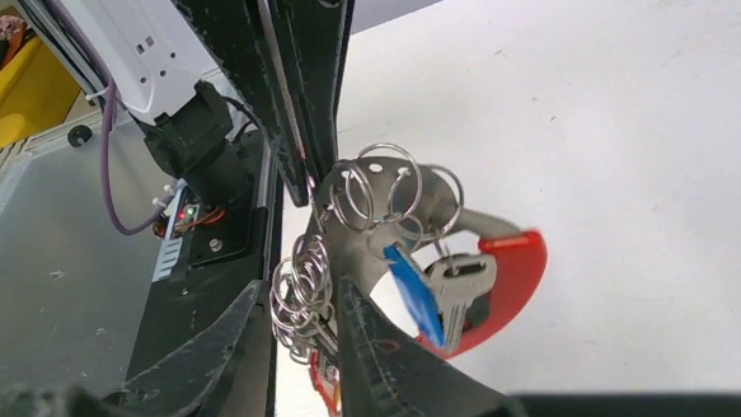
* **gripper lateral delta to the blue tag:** 4 centimetres right
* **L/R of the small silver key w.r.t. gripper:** Right
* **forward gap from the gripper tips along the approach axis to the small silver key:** 2 centimetres
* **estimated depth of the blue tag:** 18 centimetres
